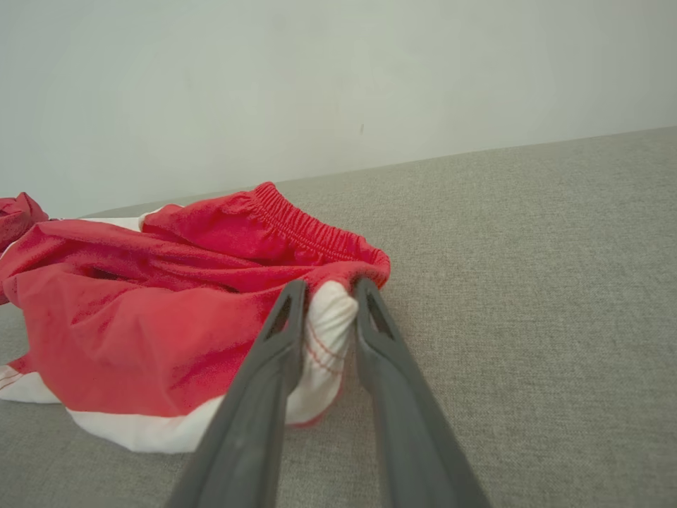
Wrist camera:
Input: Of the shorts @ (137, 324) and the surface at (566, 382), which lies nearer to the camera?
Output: surface at (566, 382)
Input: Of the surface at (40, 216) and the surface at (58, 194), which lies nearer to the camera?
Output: surface at (40, 216)
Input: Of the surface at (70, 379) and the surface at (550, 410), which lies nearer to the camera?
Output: surface at (550, 410)
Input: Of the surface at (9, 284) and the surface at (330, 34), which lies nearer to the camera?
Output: surface at (9, 284)
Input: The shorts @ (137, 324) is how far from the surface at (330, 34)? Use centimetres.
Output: 48.2
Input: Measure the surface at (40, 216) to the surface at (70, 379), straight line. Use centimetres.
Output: 37.7
